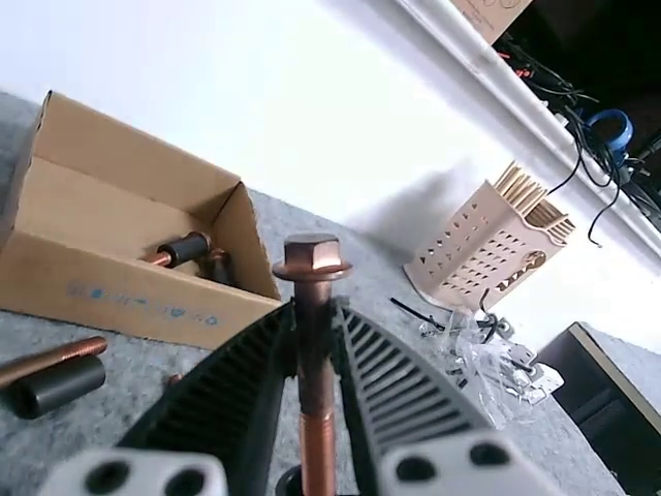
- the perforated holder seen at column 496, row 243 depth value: 22 in.
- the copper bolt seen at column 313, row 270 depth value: 5 in.
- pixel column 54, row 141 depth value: 13 in.
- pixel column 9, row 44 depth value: 14 in.
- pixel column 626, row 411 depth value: 43 in.
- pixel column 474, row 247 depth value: 22 in.
